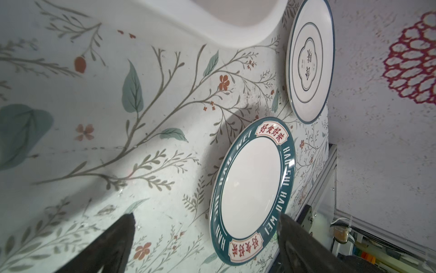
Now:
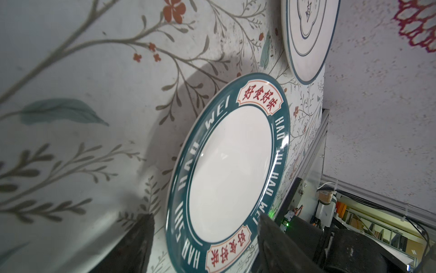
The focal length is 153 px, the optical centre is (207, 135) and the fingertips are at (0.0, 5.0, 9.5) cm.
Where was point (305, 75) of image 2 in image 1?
[306, 117]
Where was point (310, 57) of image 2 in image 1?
[311, 104]
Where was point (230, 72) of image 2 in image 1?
[251, 114]
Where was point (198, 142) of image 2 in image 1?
[231, 157]
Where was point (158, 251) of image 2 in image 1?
[198, 231]
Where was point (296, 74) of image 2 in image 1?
[298, 116]
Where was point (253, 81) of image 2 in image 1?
[266, 122]
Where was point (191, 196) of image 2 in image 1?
[223, 192]
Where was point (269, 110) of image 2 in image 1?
[278, 141]
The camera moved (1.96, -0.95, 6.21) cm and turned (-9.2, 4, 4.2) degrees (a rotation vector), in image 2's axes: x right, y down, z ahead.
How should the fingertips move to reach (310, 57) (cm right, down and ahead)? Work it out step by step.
Match in image 1: (311, 104)
Lens distortion: small, but non-square pixels can throw off triangulation
Estimated depth ≈ 20.2 cm
Right of the camera ≈ 13.7 cm
Down from the camera ≈ -9.6 cm
From the fingertips = (right, down, depth) - fingertips = (13.7, -9.6, 20.2) - (0.0, 5.0, 9.5) = (13.7, -14.6, 10.7) cm
Between the fingers? no
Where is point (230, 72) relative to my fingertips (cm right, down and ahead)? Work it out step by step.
Match in image 1: (251, 114)
Lens distortion: small
Corrected for the turn = (251, 114) rotated by (9.2, -4, -4.2) degrees = (238, 86)
Disparity in y = 86 - 72 = 14 px
Pixels from centre = 86 - 135 = -49 px
Depth = (focal length × move down - pixels from centre × move ahead) / disparity = (153 × (-0.95) - (-49) × 6.21) / 14 = (-145.35 - (-304.29)) / 14 = 158.94 / 14 = 11.4 cm
Right of the camera ≈ 1.7 cm
Down from the camera ≈ -4.4 cm
From the fingertips = (right, down, depth) - fingertips = (1.7, -4.4, 11.4) - (0.0, 5.0, 9.5) = (1.7, -9.4, 1.9) cm
Between the fingers? no
